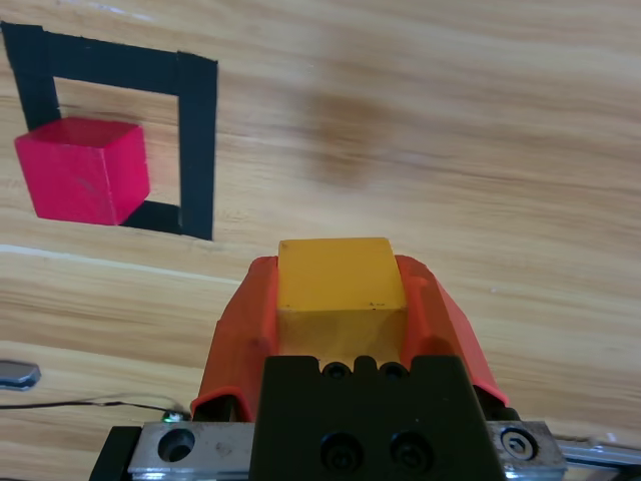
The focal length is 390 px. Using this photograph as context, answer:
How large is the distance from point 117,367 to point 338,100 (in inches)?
10.37

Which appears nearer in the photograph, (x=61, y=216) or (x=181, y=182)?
(x=61, y=216)

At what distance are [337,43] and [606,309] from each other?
23.8 cm

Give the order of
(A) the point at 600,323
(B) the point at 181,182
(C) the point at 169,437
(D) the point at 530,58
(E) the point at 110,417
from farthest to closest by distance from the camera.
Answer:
(E) the point at 110,417
(A) the point at 600,323
(B) the point at 181,182
(D) the point at 530,58
(C) the point at 169,437

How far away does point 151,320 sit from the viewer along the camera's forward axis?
0.279m

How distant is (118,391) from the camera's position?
32.4cm

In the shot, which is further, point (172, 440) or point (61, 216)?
point (61, 216)

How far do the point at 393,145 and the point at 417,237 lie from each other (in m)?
0.059

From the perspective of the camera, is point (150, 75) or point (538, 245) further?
point (538, 245)

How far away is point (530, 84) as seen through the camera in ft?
0.612

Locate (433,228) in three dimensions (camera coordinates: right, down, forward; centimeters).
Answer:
(6.6, -1.2, 23.0)

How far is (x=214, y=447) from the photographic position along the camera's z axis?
0.076m

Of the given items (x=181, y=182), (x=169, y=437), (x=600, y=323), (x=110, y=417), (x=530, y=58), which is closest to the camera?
(x=169, y=437)

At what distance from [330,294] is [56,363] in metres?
0.291

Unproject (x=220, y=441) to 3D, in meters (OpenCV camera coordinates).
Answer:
(-0.020, 0.038, 0.077)

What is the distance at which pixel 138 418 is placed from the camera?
13.47 inches

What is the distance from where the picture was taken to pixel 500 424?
3.11 inches

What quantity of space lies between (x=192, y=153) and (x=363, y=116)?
0.306ft

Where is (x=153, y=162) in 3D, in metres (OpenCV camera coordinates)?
(-0.092, -0.048, 0.216)

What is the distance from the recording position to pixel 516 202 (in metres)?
0.220

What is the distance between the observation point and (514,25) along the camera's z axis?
17.4 centimetres

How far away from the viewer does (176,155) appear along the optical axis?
214 millimetres

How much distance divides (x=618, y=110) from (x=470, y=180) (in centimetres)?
7.5
